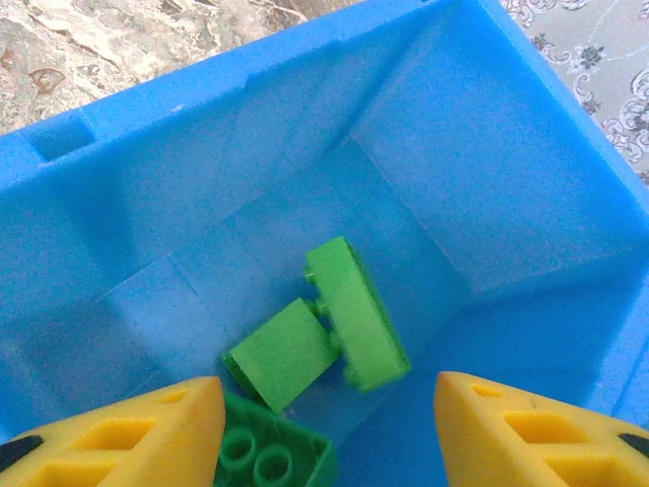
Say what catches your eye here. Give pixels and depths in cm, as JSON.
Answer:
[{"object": "blue container", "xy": [487, 171], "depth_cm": 19.6}]

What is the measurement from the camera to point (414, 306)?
0.764ft

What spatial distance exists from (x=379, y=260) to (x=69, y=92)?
7.37 inches

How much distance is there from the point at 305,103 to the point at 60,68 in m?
0.14

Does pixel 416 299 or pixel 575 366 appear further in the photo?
pixel 416 299

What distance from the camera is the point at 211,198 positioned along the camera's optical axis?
0.17 metres

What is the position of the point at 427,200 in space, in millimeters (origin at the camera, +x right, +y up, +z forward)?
(60, 26, 236)

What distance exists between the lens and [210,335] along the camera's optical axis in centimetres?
18.7

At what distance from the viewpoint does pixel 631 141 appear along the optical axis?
257mm

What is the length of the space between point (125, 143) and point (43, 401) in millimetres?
123

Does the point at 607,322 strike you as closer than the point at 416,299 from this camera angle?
Yes

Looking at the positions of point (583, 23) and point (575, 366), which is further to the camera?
point (583, 23)

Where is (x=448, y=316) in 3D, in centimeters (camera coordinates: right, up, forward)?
(7.4, -4.4, 23.9)

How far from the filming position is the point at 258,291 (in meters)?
0.20

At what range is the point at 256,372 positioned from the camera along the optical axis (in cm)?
16.2

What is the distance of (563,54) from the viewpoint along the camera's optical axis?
0.26 metres

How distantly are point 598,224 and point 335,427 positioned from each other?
0.15 metres

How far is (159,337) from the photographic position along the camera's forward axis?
17.8cm
